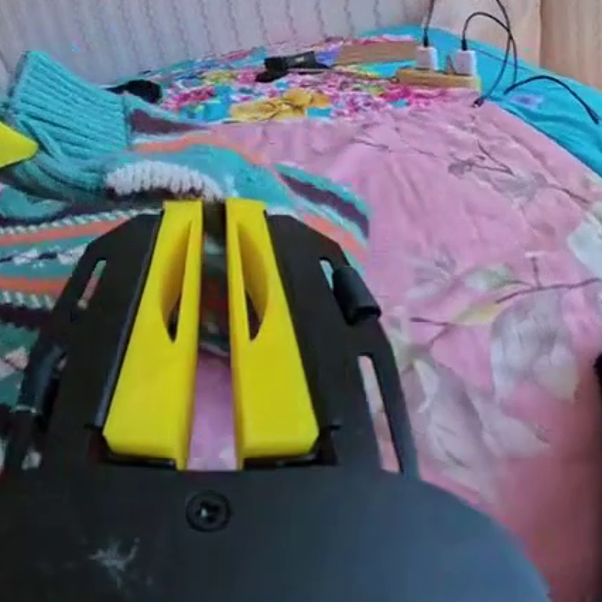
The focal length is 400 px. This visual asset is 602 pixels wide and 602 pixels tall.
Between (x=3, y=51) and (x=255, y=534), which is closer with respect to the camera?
(x=255, y=534)

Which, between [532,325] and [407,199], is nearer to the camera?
[532,325]

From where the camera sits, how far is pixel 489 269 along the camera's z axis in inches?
13.49

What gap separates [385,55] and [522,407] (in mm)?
1164

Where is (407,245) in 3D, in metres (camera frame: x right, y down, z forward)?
(0.105, -0.051, 0.386)

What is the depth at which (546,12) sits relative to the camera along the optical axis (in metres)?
1.197

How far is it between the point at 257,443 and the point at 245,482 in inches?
0.44

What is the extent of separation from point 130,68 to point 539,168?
6.309ft

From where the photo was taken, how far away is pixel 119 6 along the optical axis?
139.0 cm

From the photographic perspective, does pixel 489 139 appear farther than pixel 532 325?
Yes

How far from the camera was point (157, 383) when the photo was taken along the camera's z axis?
0.070m

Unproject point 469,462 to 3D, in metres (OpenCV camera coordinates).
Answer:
(0.099, 0.096, 0.220)

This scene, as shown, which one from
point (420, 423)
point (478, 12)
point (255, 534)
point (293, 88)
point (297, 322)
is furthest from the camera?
point (478, 12)

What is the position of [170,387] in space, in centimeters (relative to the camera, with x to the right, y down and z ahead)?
(-2.3, 1.7, 7.0)

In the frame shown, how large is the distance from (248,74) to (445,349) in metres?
1.147

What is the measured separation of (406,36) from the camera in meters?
1.299

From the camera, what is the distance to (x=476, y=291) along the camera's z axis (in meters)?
0.324

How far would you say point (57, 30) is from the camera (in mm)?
1427

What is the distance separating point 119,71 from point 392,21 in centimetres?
138.7

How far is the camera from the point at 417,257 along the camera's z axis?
37.0 centimetres

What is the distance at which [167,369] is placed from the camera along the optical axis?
0.072 meters

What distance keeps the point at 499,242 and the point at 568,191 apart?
0.144 meters

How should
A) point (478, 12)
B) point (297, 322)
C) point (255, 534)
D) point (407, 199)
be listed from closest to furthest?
point (255, 534), point (297, 322), point (407, 199), point (478, 12)
